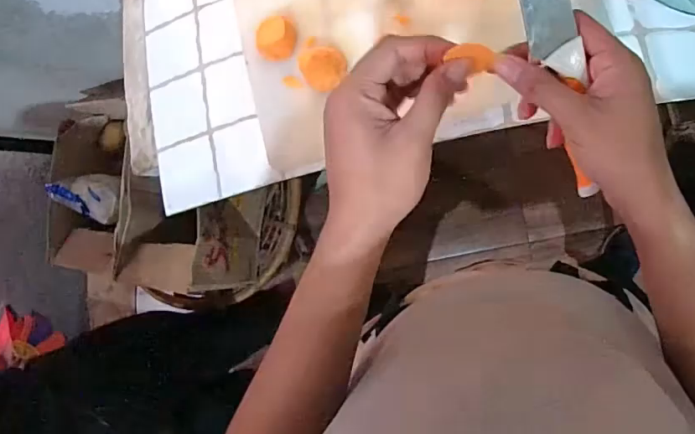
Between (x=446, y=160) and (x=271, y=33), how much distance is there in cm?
103.4

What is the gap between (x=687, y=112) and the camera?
106.0 cm

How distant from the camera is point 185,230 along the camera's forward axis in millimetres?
864

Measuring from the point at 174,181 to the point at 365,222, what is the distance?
0.358 metres

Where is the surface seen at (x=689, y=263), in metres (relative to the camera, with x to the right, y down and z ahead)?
(0.210, 0.023, 0.267)

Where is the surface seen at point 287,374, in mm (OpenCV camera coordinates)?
(-43, 107, 341)

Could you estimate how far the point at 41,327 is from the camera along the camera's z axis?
5.499 feet

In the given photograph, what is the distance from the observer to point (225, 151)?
1.904 feet

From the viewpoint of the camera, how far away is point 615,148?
0.889ft

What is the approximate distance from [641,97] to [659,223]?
0.078m

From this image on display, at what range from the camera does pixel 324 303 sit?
0.332 m

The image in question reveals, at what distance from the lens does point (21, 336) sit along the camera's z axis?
170.6cm

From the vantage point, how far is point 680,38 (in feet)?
1.476

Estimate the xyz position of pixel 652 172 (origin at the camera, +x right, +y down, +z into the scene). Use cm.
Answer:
(17.8, -3.2, 26.6)

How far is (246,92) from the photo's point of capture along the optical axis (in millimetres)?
569
